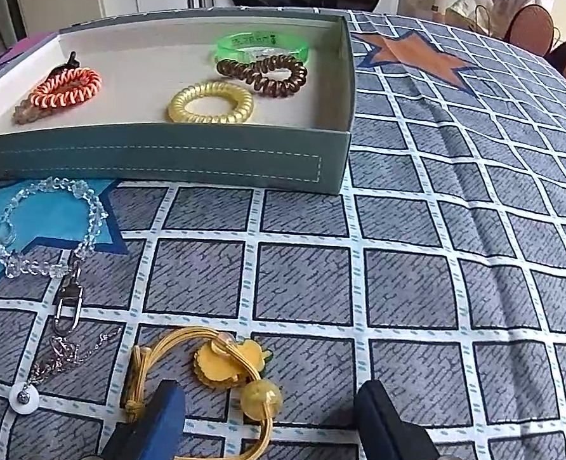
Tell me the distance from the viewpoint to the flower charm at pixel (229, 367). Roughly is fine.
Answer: 0.12 m
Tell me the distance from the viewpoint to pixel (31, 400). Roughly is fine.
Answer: 0.11 m
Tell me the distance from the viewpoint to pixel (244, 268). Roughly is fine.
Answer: 0.15 m
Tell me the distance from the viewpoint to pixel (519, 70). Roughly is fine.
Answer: 0.37 m
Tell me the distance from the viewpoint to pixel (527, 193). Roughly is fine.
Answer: 0.20 m
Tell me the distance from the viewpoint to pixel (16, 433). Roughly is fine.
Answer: 0.10 m
